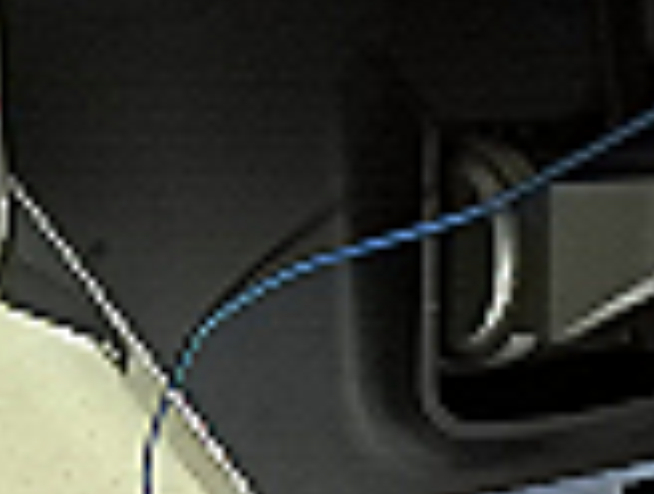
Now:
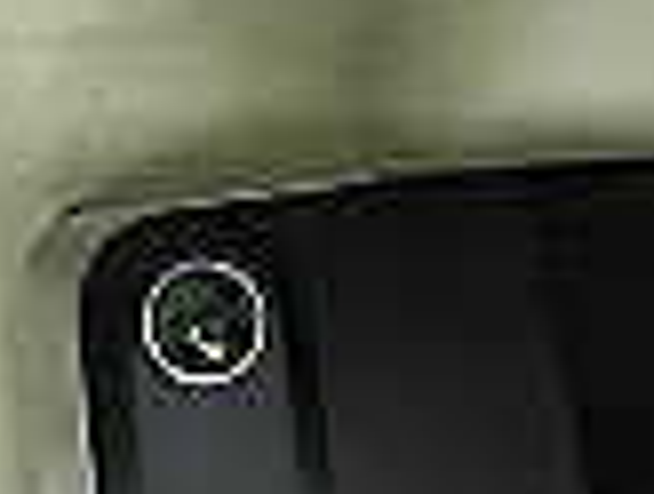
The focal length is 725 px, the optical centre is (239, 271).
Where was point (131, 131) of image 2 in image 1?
out of view
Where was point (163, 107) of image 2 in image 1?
out of view
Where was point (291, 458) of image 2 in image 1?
out of view
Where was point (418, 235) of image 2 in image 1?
out of view
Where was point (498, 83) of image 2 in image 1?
out of view
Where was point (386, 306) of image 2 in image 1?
out of view
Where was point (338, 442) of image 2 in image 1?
out of view
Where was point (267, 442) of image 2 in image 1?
out of view
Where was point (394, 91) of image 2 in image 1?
out of view
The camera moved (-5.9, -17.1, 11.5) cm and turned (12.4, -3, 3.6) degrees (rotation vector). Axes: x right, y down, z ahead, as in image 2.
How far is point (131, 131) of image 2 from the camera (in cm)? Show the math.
Same point in image 1: out of view, so can't triangulate
Depth: about 61.1 cm
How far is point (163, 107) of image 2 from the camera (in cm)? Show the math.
Same point in image 1: out of view, so can't triangulate
Depth: about 61.9 cm
